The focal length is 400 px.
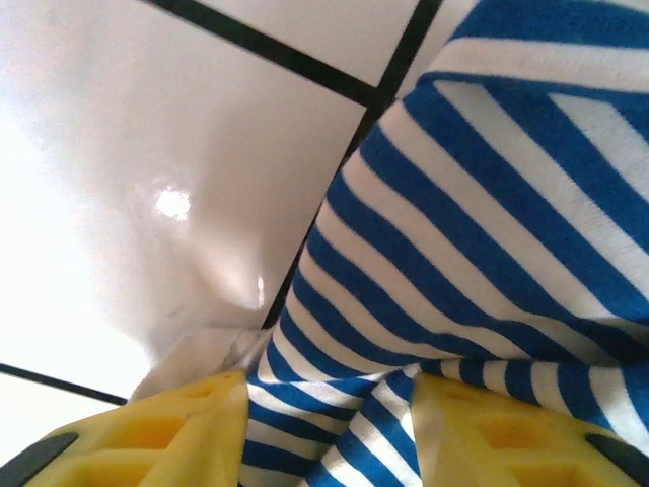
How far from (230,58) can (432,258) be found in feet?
0.166

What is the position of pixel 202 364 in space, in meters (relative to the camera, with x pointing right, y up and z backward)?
(-0.029, -0.029, -0.098)

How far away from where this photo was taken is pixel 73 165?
81 mm

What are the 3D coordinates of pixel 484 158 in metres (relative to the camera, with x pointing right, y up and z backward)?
(0.025, 0.013, -0.061)

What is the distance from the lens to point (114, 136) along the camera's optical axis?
7.8 cm

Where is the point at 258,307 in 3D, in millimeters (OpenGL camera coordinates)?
(-16, -15, -97)

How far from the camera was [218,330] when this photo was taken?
0.099 m

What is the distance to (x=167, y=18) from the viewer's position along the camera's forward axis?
69mm

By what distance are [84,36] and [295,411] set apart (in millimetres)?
90

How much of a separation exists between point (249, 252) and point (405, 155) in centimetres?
4.2

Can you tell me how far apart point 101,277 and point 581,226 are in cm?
9.7

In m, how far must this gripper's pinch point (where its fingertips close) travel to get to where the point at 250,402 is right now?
0.019

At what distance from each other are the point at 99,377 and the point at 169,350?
0.076 ft

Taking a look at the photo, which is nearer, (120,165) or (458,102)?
(458,102)

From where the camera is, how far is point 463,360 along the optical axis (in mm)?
81

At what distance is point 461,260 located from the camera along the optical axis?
67 millimetres

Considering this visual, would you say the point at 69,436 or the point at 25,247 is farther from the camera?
the point at 25,247

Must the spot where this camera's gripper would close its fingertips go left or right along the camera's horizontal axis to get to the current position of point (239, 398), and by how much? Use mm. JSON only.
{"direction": "left", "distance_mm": 20}

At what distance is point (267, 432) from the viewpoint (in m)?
0.102

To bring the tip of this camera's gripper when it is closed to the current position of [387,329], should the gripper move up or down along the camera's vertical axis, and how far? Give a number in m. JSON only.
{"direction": "up", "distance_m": 0.019}

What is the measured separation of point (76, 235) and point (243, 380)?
0.161 feet

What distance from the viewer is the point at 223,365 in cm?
9.8

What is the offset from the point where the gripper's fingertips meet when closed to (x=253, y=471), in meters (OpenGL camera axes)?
(-0.020, -0.027, -0.014)

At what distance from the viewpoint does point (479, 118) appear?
6.0cm

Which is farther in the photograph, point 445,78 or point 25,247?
point 25,247
